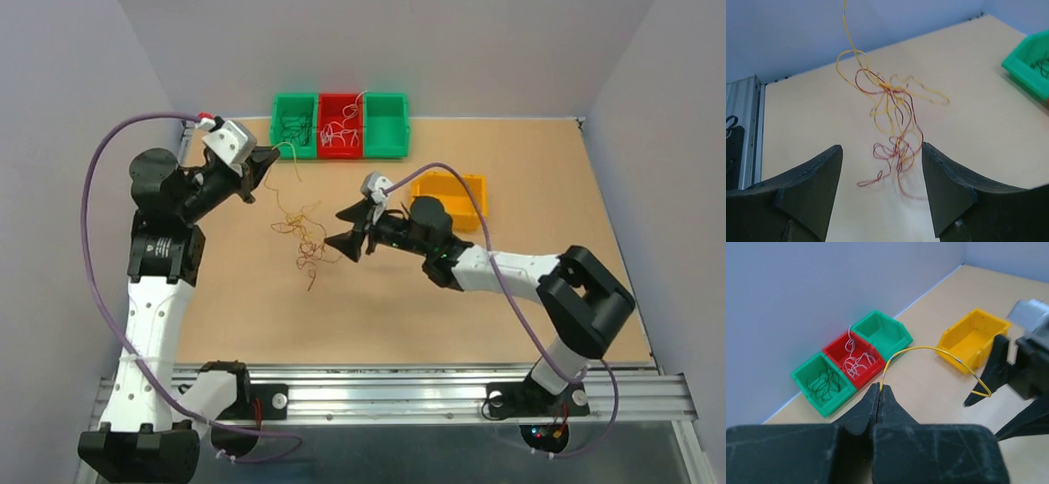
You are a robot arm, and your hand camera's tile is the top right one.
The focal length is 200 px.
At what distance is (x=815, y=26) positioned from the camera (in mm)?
520

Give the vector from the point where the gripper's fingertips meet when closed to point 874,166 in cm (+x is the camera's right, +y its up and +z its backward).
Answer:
(-1.9, -5.8, -20.0)

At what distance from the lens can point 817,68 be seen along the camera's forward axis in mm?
550

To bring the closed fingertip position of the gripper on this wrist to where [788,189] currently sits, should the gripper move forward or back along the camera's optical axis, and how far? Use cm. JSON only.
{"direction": "back", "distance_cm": 7.9}

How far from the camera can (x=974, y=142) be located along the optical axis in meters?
0.353

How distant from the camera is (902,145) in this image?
369mm

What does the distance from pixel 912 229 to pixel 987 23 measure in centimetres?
60.0

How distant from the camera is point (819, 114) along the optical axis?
44.2cm

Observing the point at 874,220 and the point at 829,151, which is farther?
the point at 874,220

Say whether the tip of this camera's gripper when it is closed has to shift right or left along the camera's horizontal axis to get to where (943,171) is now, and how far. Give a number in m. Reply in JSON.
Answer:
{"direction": "right", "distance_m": 0.031}

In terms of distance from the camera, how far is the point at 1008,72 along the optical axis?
0.450 m

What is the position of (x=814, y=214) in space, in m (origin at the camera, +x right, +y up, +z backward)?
(-0.035, -0.044, -0.094)

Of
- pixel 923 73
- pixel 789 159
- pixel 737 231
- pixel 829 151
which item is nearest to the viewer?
pixel 737 231

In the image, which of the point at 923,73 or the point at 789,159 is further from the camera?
the point at 923,73

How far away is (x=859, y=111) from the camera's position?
0.434 m

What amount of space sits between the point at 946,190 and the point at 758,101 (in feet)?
1.796

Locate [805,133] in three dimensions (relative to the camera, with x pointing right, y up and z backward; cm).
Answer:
(-17.3, -2.2, -41.5)

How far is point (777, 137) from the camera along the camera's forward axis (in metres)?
0.416

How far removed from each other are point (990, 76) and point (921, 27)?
0.288 metres

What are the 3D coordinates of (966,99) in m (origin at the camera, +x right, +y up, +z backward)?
(0.163, 0.047, -0.415)

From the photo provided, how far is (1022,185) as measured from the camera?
0.300 meters

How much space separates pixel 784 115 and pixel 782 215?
44.0 cm

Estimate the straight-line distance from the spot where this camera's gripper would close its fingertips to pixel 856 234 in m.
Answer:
0.203

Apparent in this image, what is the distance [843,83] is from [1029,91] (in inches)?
16.33

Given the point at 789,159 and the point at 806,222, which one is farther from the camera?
the point at 789,159

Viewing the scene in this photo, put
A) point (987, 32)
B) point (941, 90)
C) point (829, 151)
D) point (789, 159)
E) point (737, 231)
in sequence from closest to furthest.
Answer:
point (737, 231), point (829, 151), point (789, 159), point (941, 90), point (987, 32)

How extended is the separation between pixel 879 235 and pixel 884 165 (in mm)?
109
